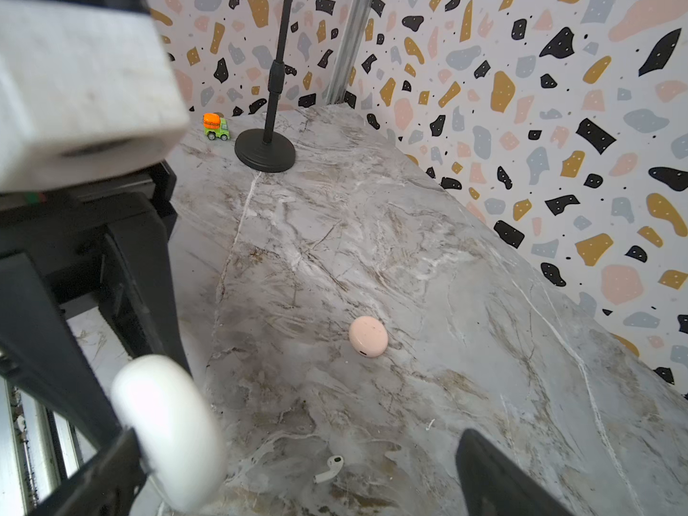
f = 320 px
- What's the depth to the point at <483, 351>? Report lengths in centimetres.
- 47.2 cm
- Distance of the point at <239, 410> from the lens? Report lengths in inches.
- 12.2 in
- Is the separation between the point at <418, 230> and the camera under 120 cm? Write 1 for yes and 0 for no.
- 1
